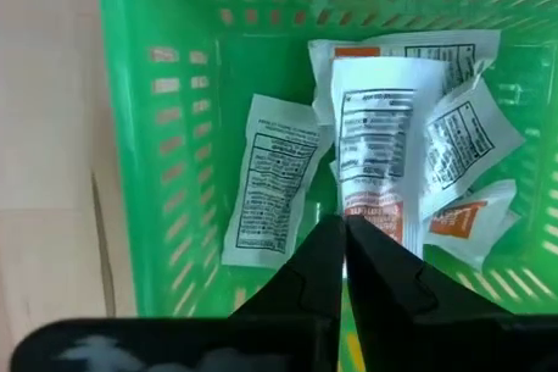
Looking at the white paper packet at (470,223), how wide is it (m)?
0.034 m.

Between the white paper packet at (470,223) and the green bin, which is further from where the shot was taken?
The white paper packet.

